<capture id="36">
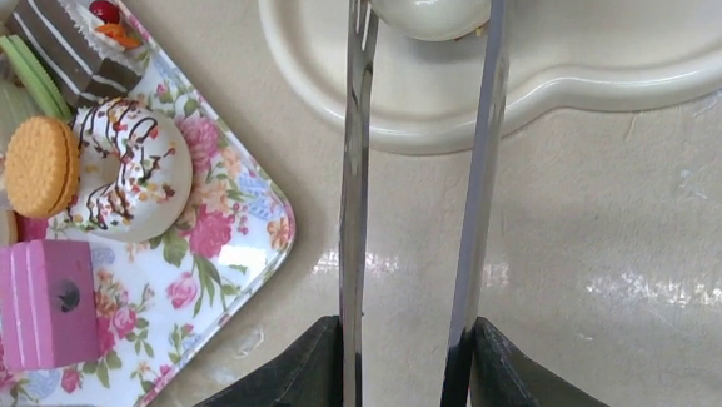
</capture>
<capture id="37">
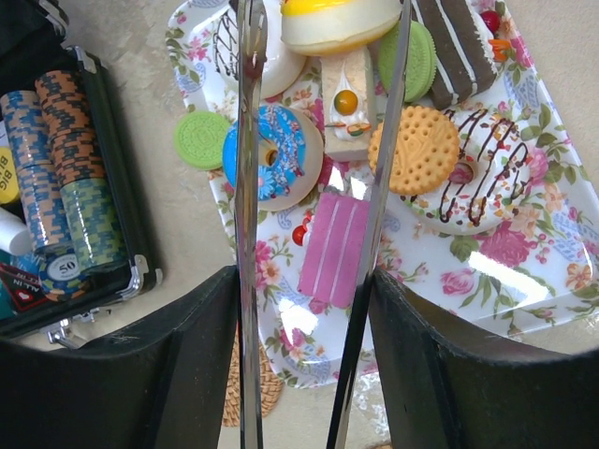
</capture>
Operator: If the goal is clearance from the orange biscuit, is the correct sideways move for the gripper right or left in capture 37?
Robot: left
